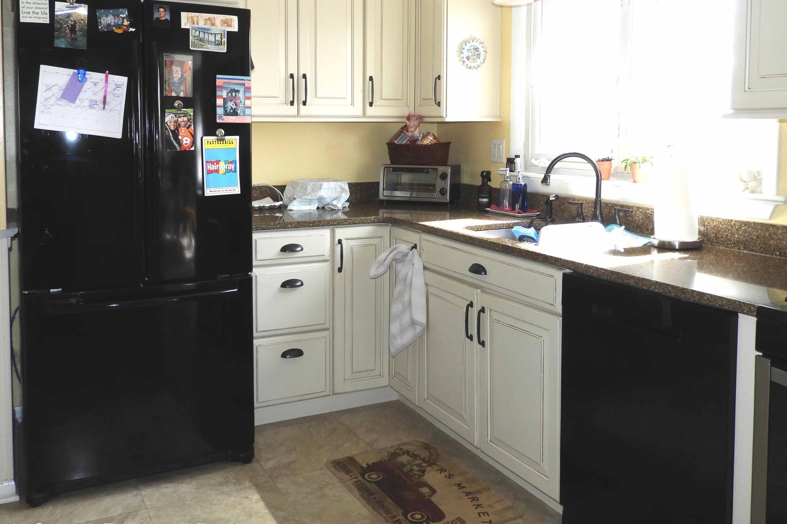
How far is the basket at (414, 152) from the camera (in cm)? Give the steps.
Edges: (388, 153), (448, 153)
Real span ≈ 32.5 cm
Apparent span = 448 − 388 = 60 px
Focal length ≈ 730 px
Depth = focal length × real span / apparent span = 730 × 32.5 / 60 = 395.4 cm
